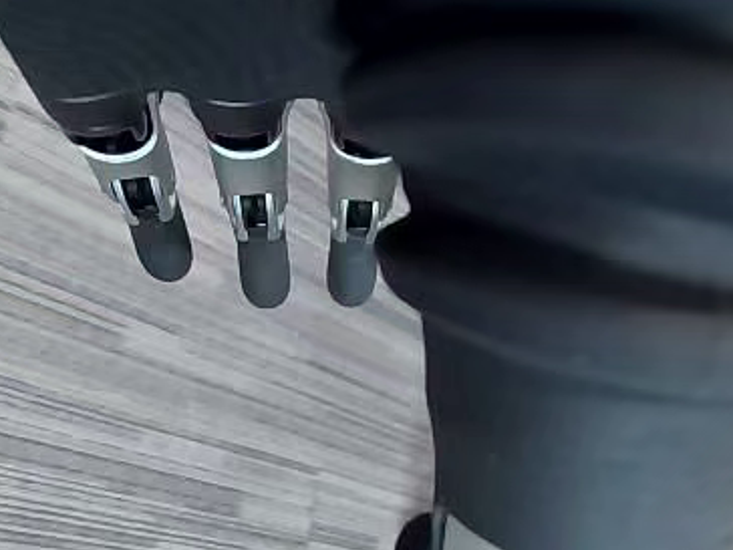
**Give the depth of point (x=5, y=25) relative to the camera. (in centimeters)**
I'd estimate 8.4 cm.

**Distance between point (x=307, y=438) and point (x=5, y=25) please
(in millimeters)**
Best guess: 736 mm.

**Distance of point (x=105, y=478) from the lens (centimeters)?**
The camera is 60.7 cm from point (x=105, y=478).

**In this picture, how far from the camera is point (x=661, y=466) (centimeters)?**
That's 5.9 cm.

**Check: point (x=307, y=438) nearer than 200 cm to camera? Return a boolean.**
True

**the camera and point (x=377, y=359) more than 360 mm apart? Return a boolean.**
True

